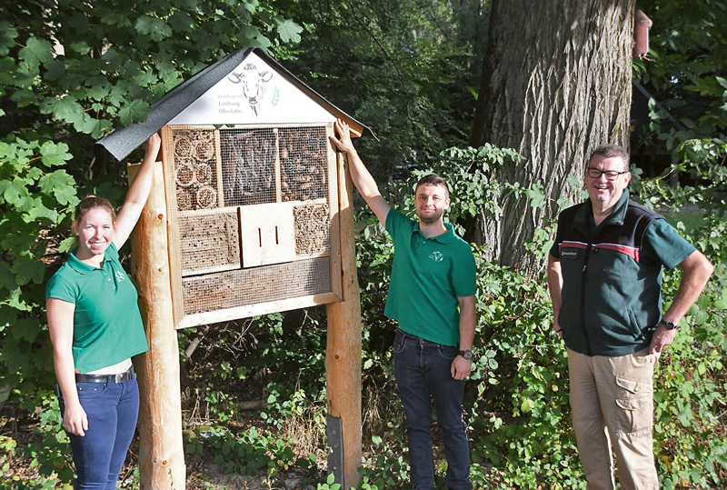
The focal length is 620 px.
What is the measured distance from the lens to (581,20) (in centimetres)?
500

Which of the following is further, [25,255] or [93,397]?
[25,255]

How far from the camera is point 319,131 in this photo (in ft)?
12.7

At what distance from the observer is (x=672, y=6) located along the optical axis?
20.6 feet

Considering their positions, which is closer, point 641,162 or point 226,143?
point 226,143

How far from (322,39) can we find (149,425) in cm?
539

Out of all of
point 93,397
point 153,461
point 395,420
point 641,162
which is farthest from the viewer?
point 641,162

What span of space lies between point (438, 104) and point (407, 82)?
1.61 feet

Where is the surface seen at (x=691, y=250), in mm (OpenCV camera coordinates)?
(1689, 28, 3195)

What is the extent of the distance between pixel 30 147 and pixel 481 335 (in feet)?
10.6

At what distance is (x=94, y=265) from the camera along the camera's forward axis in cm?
291

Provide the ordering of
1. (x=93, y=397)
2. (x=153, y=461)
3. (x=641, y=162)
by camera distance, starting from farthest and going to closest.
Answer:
(x=641, y=162)
(x=153, y=461)
(x=93, y=397)

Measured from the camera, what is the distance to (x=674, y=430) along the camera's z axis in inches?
174

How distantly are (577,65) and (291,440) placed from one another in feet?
12.3

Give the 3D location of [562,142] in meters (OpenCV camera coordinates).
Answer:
(1.64, -0.85, 5.12)

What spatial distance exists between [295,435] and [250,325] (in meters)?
1.01

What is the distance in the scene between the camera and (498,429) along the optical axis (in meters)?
4.70

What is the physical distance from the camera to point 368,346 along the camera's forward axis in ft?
16.9

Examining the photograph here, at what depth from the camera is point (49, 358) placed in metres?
3.77

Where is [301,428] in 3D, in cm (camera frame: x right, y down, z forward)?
(-48, 142, 480)

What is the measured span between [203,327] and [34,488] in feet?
6.09

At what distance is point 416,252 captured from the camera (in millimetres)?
3670
